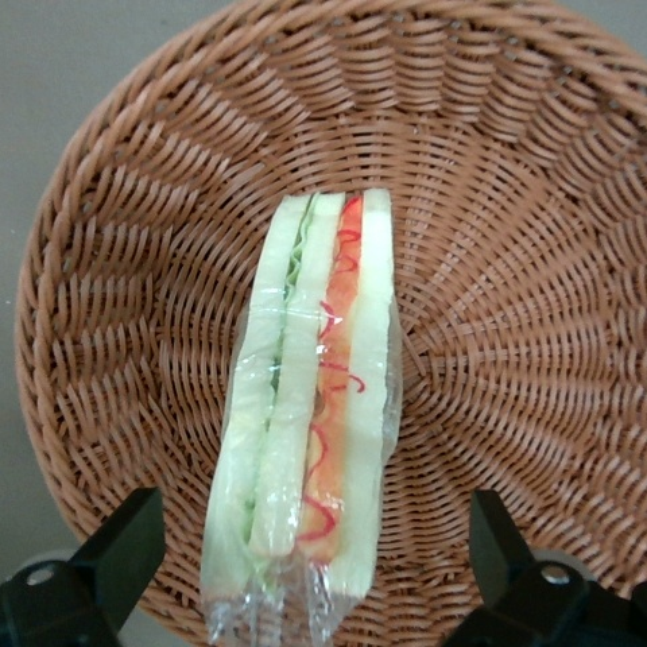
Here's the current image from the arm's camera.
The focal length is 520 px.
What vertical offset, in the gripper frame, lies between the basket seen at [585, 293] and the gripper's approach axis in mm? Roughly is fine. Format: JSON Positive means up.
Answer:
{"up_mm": 57}
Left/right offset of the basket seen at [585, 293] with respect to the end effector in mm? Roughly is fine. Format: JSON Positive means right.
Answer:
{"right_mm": 114}
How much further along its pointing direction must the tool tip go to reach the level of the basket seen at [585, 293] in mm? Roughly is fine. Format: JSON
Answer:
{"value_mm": 80}
